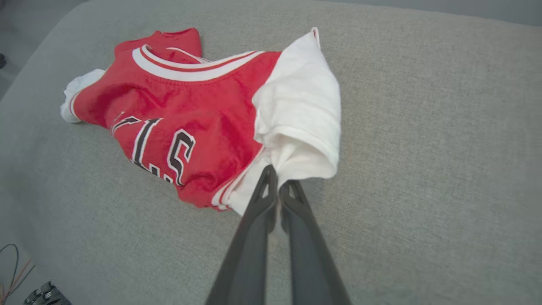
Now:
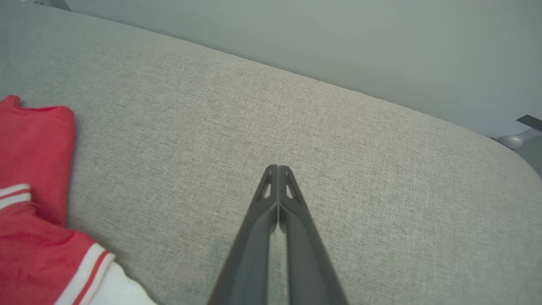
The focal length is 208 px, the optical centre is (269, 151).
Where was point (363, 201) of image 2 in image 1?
[452, 94]
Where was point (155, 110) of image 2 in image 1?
[267, 45]
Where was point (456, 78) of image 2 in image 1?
out of view
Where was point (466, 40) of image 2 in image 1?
out of view
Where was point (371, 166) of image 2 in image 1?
[461, 66]
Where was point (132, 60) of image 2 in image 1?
[244, 14]
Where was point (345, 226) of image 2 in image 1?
[434, 112]
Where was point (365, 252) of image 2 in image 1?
[453, 131]
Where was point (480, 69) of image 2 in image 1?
out of view
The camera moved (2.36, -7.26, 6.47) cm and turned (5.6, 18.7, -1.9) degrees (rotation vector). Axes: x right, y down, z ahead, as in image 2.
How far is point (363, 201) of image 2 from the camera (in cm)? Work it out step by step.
Match in image 1: (452, 94)
Lens distortion: small
With the camera's turn undone = (452, 94) rotated by (-5.6, -18.7, 1.9) degrees = (355, 128)
Disparity in y = 128 - 201 = -73 px
Pixels from centre = 128 - 151 = -23 px
Depth = (focal length * move down - pixels from centre * move ahead) / disparity = (208 * (-7.26) - (-23) * 6.47) / (-73) = (-1510.08 - (-148.81)) / (-73) = -1361.27 / (-73) = 18.6 cm
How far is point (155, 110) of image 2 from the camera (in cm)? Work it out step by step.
Match in image 1: (267, 45)
Lens distortion: small
With the camera's turn undone = (267, 45) rotated by (-5.6, -18.7, 1.9) degrees = (201, 63)
Disparity in y = 63 - 110 = -47 px
Pixels from centre = 63 - 151 = -88 px
Depth = (focal length * move down - pixels from centre * move ahead) / disparity = (208 * (-7.26) - (-88) * 6.47) / (-47) = (-1510.08 - (-569.36)) / (-47) = -940.72 / (-47) = 20.0 cm
